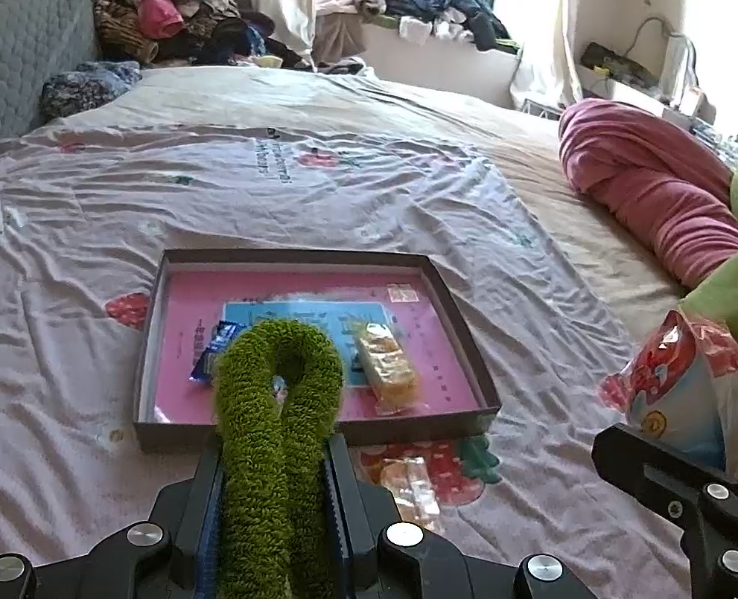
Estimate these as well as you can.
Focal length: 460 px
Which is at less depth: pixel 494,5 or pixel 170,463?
pixel 170,463
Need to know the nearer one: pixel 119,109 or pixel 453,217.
pixel 453,217
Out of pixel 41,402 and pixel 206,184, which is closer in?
pixel 41,402
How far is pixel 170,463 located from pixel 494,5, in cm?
369.9
